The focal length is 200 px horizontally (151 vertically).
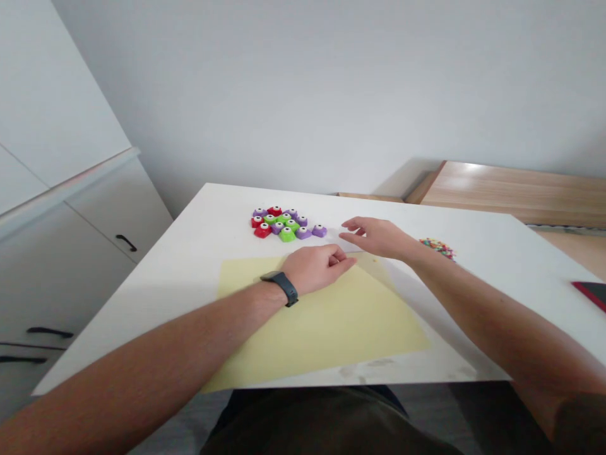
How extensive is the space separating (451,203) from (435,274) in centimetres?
121.0

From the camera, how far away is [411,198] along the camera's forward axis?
1124 mm

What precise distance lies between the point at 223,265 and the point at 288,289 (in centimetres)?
14.3

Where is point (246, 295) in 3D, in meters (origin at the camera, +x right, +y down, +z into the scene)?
(-0.070, 0.110, 0.247)

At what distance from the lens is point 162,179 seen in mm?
925

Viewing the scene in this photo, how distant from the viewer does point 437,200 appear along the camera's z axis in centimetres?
117.8

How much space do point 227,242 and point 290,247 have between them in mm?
125

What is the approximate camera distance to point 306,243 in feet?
1.386

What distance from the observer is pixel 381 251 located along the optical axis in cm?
31.9

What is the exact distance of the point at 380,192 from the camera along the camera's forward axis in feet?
3.711

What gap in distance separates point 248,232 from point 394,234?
0.282 m

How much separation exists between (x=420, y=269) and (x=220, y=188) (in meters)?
0.509

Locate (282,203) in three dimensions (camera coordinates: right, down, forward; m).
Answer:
(-0.051, -0.080, 0.497)

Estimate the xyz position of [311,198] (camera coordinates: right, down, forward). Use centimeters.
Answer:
(2.3, -10.3, 52.6)

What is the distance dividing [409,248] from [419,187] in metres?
0.948

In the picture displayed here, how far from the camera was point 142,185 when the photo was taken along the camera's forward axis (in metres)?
0.791

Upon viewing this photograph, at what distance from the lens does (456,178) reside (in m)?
1.163

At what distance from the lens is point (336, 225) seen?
1.539 feet
